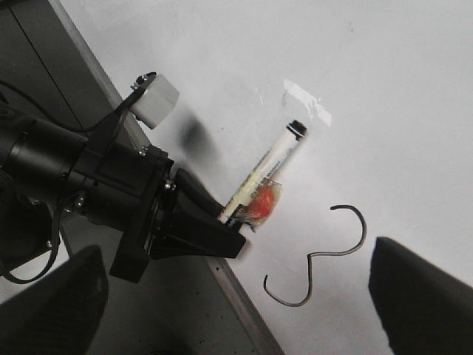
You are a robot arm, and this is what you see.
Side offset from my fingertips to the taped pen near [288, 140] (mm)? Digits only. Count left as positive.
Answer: -42
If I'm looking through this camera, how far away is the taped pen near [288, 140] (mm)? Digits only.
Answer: 290
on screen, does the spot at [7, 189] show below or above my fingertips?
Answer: above
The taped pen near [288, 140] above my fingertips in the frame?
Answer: yes
